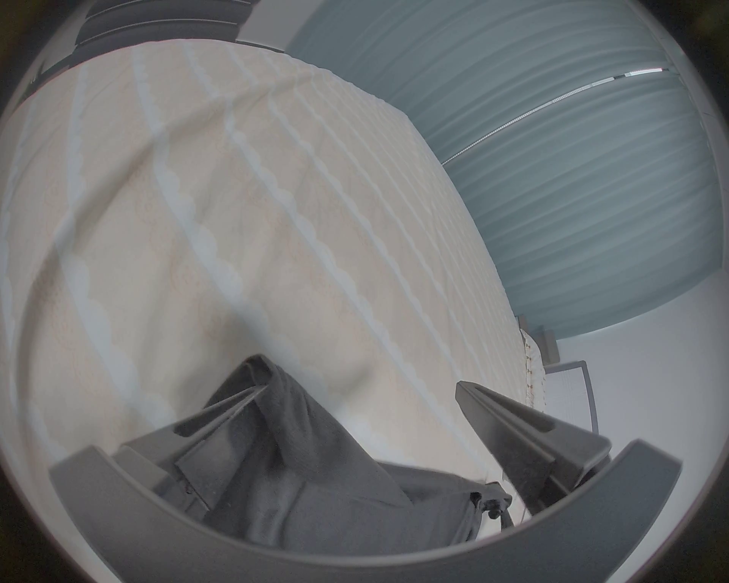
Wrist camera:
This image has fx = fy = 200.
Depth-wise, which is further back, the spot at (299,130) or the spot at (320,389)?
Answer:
I think the spot at (299,130).
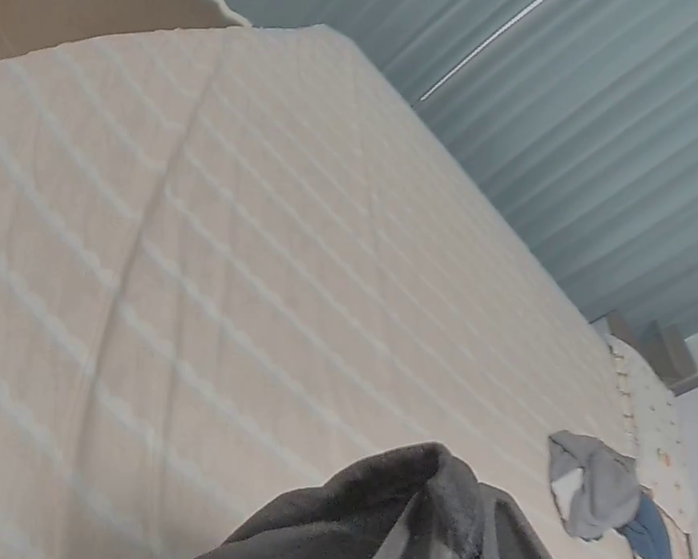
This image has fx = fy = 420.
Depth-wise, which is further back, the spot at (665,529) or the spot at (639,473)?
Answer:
I think the spot at (639,473).
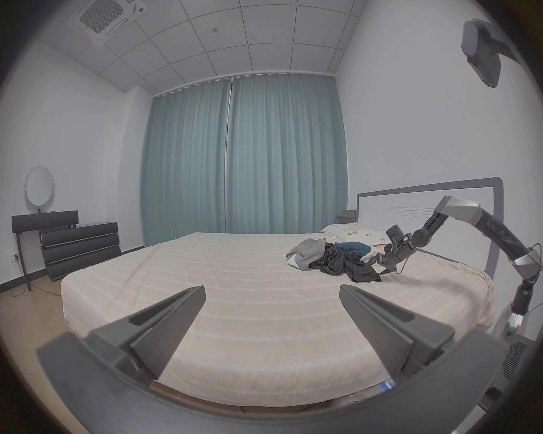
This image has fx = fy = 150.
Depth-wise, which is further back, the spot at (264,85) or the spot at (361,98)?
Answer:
I think the spot at (264,85).
